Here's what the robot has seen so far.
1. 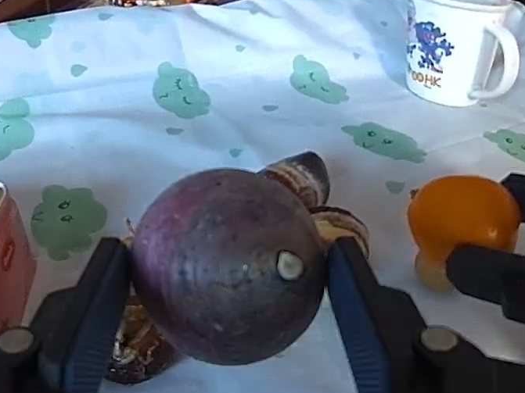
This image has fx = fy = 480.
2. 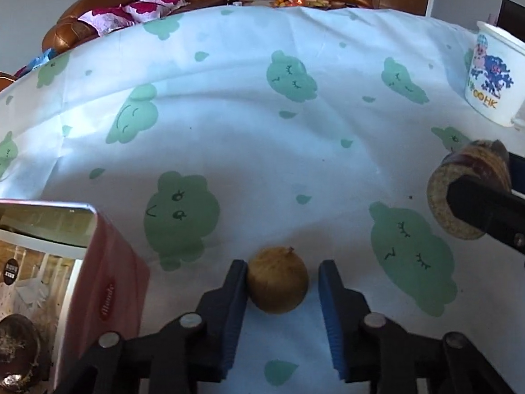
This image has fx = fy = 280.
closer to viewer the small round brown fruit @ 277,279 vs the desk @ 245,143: small round brown fruit
